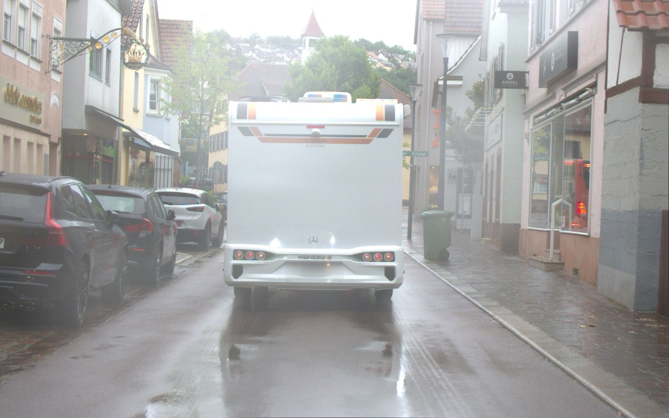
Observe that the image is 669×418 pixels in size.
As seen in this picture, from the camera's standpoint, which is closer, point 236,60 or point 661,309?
point 661,309

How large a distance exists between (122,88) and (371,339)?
93.9ft

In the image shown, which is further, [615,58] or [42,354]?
[615,58]

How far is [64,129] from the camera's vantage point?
34.8m

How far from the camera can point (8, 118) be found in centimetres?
2841

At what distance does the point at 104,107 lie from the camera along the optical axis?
37187mm

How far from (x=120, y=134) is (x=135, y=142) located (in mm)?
3390

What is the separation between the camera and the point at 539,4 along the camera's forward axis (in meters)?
30.9

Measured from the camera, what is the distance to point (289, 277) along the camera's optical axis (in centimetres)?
1453

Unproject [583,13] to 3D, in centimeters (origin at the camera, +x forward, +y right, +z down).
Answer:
(2136, 449, -341)

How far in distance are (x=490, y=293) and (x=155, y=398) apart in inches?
378

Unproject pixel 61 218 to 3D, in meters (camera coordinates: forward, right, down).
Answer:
(12.56, -2.84, 0.14)

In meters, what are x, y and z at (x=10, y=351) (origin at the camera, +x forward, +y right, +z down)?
(11.36, -3.06, 1.38)

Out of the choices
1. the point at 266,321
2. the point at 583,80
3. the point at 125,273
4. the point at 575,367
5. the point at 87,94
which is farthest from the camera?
the point at 87,94

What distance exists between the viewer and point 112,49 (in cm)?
3973

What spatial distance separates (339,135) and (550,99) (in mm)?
11893

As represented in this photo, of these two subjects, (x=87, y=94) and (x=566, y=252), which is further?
(x=87, y=94)

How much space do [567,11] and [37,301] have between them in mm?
14187

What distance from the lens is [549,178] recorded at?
86.5ft

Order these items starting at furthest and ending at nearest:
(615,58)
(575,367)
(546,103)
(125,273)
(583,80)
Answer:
(546,103) → (583,80) → (615,58) → (125,273) → (575,367)

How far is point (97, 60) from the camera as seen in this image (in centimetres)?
3685

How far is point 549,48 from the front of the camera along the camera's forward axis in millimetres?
25686

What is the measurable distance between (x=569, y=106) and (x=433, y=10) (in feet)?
164
